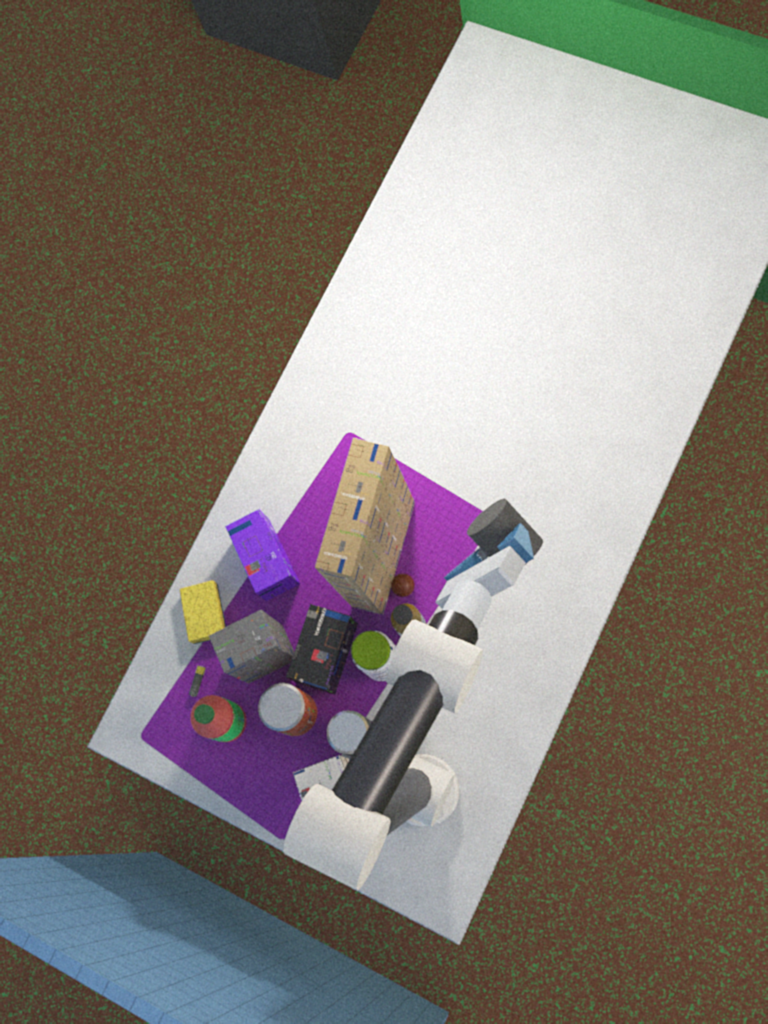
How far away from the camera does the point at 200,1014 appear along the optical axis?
161.6 centimetres

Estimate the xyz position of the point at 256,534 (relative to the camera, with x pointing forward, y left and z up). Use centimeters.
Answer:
(200.3, 21.2, -3.7)

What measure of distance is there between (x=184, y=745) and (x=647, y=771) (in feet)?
3.439

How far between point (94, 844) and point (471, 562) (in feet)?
4.696

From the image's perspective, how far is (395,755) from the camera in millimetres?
1377

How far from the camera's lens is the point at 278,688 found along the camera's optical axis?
1893mm

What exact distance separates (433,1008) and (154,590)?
1.100 m

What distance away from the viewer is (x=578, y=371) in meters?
2.072

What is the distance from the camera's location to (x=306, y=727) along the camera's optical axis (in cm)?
194.3

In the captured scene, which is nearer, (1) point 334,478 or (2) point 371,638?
(2) point 371,638

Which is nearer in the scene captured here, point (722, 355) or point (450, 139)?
point (722, 355)

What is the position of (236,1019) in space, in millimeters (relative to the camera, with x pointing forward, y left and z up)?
(1675, 205, -705)

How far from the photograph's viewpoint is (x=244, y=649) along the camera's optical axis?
6.146 ft

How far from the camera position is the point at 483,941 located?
2500 mm

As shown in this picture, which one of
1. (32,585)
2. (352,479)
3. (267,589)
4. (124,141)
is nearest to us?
(352,479)

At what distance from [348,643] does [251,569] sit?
0.660ft

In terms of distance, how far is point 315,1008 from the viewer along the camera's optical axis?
1.957 metres

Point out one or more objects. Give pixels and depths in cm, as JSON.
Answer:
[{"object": "box", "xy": [252, 647], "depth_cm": 187.2}, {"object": "jar", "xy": [373, 654], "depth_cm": 186.2}]
